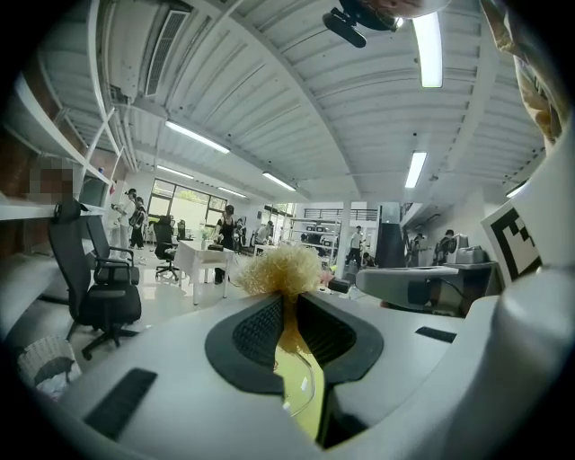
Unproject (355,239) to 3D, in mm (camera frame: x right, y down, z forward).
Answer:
(2373, 462, 4530)

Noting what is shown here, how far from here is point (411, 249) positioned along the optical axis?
13.698 feet

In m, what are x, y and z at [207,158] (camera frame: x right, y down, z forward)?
(-2.185, -1.848, 3.156)

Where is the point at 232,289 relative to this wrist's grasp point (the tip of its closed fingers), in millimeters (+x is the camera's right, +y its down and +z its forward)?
(-1041, 1113, 2154)

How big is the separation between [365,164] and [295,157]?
1.59 meters

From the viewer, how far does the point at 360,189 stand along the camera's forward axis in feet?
12.51

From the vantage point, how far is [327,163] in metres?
2.97

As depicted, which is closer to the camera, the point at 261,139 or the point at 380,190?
the point at 261,139

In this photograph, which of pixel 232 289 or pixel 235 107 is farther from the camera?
pixel 232 289

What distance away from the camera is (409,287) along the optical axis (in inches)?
3.91

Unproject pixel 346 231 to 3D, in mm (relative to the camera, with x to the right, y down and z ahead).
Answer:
(1916, 162, 4297)

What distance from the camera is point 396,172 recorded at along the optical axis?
2480 mm

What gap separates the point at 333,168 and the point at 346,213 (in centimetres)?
182.4

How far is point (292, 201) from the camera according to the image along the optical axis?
4.91m

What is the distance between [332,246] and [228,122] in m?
4.12

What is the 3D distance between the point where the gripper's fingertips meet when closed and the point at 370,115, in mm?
2421

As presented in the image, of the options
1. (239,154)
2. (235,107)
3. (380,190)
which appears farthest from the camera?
(380,190)

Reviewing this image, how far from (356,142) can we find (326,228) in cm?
288.0

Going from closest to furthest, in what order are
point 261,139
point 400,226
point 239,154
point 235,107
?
1. point 235,107
2. point 261,139
3. point 239,154
4. point 400,226

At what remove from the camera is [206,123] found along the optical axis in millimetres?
1913

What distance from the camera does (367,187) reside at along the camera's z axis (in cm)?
363.9

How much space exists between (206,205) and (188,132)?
358.8 centimetres

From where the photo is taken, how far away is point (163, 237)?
7.009 ft

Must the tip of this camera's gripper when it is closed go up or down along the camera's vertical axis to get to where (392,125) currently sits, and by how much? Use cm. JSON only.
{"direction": "up", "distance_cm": 158.9}

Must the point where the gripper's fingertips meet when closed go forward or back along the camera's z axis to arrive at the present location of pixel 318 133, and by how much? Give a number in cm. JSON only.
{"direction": "forward", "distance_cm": 196.4}

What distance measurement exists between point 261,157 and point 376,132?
2470 mm
